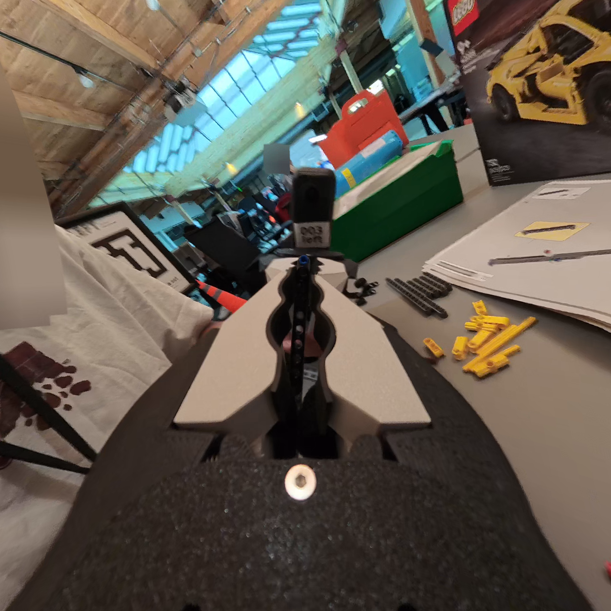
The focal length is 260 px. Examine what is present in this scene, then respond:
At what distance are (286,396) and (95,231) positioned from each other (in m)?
0.793

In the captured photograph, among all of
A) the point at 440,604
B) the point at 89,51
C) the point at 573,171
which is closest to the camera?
the point at 440,604

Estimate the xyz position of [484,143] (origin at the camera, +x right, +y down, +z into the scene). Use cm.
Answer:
(27.8, -25.3, 40.0)

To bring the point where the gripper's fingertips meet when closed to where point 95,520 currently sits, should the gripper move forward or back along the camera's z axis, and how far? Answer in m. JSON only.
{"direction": "back", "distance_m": 0.104}

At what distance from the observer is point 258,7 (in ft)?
12.115

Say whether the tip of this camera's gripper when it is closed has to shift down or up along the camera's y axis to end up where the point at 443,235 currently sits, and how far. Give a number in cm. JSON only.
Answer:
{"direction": "up", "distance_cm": 9.6}

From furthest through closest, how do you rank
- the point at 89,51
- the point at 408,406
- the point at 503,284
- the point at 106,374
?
the point at 89,51 > the point at 106,374 > the point at 503,284 > the point at 408,406

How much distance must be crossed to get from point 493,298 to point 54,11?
4172 mm

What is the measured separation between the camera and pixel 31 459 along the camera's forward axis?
20.7 cm

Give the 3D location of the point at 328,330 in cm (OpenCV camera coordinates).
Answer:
(0.9, 1.0, 9.9)

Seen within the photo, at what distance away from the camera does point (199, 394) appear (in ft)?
0.233

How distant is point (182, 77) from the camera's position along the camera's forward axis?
393.0 cm

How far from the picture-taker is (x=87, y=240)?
0.624 m

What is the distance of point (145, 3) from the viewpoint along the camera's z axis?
3.011 metres

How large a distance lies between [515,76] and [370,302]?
32.6 cm

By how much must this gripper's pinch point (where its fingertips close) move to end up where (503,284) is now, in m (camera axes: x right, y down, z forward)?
(0.195, -0.006, 0.099)

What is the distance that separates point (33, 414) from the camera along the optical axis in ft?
0.754

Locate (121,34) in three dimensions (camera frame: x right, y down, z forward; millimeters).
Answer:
(-2243, -3291, 3117)

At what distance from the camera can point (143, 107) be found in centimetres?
404.4

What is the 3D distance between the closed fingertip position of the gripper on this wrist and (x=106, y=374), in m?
0.279

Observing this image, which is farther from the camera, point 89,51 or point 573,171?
point 89,51

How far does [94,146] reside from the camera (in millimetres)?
4225

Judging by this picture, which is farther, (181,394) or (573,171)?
(573,171)

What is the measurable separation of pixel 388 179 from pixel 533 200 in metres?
0.210

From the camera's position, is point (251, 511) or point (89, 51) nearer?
point (251, 511)

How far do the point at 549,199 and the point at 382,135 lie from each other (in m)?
0.996

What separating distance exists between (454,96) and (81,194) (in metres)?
5.830
